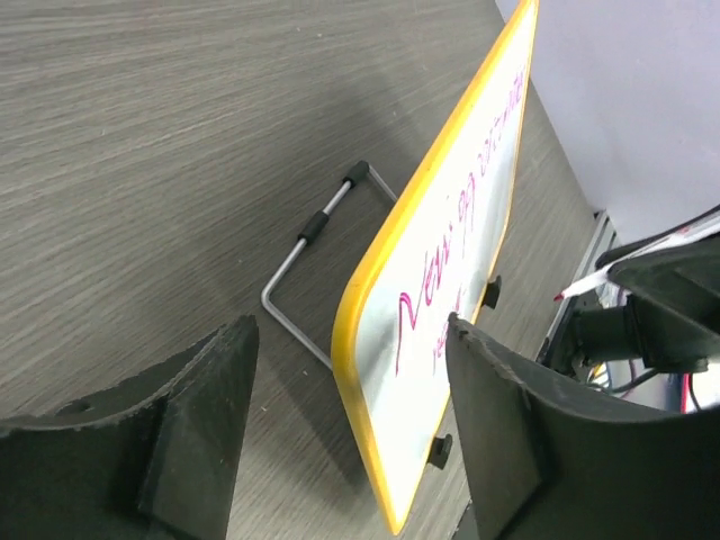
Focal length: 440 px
What's the camera's distance to the surface at (x=474, y=164)? Measure in mm. Digits only.
212
Compared with the surface at (x=183, y=231), is the surface at (x=576, y=522) farther from the camera? Write 1 for yes and 0 for no.
0
The surface at (x=441, y=168) — depth? Measure in mm. Digits only.
158
So how far away from us is the surface at (x=493, y=142) in this picture? Measure in mm. Digits only.
250
Say the depth of the surface at (x=462, y=286). Measure in mm. Digits only.
271
Please tell me the depth of the surface at (x=284, y=423) as seen from the camera. Measure in mm. Digits only.
250
I'd like to know the distance between the surface at (x=441, y=168) and the surface at (x=474, y=164). Measure in mm. Digits only.
62
